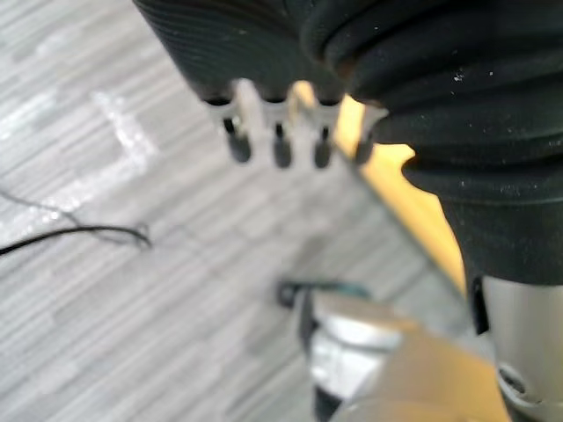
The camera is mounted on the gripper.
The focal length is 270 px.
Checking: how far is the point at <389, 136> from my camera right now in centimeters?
9.7
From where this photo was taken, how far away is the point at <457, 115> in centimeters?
7.1
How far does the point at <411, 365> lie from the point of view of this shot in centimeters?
19.4
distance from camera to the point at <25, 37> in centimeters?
70.1
